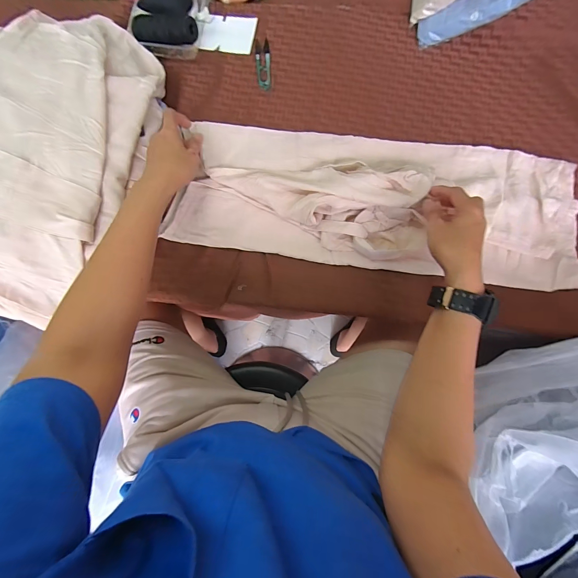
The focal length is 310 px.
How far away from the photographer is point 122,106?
0.440 metres

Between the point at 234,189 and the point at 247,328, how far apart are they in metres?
0.732

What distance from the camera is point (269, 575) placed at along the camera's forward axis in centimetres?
20.3

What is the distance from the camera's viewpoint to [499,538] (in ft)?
1.006

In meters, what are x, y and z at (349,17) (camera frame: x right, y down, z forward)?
(0.109, -0.488, 0.550)

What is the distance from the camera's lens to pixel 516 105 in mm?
508

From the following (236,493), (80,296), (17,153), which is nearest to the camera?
(236,493)

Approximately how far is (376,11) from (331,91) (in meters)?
0.186

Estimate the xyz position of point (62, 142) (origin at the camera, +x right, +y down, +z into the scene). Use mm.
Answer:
(-303, -196, 410)

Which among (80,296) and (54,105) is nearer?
(80,296)

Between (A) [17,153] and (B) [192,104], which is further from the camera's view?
(B) [192,104]

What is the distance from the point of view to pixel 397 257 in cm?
46.0

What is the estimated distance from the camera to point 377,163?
49.4 centimetres

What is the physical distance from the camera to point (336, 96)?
0.525 meters

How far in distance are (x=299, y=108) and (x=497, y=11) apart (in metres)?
0.324

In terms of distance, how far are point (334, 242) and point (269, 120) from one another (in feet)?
0.803

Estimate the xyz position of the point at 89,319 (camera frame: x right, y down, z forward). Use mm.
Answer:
(-198, 30, 304)

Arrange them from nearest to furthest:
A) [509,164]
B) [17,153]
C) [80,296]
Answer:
[80,296] < [17,153] < [509,164]

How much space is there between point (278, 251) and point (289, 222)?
0.046 m

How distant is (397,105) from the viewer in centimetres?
52.1

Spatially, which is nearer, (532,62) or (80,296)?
(80,296)

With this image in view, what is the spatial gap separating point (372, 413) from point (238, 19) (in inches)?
28.44

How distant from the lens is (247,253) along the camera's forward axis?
0.472 meters
